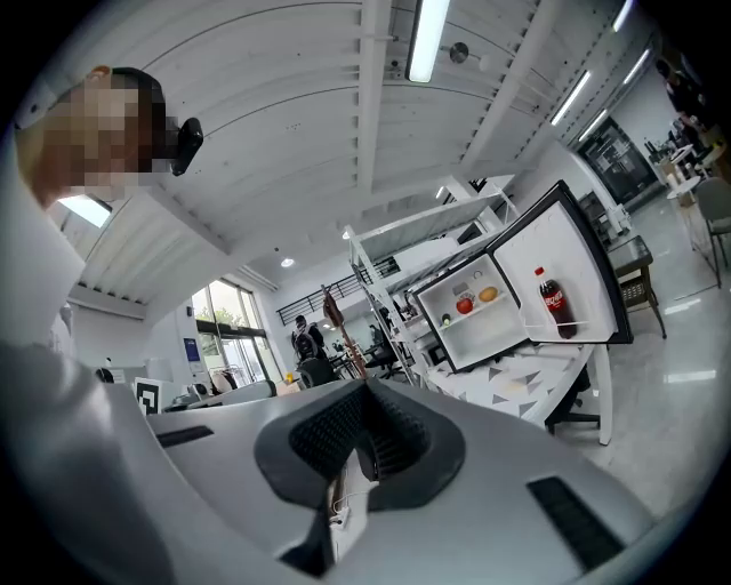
(1) What distance separates the surface at 242,280 from the camera (metres)?
Solution: 5.44 metres.
(2) the depth at the surface at 340,183 (metres)?
Solution: Somewhere near 1.90 metres.
(3) Can you tell how far the surface at 468,337 is from the camera (metres)?
Solution: The camera is 0.87 metres from the surface at 468,337.
(4) Estimate the real-world distance between the surface at 484,270 and the surface at 379,190. In metres, please.
Solution: ~1.78 metres
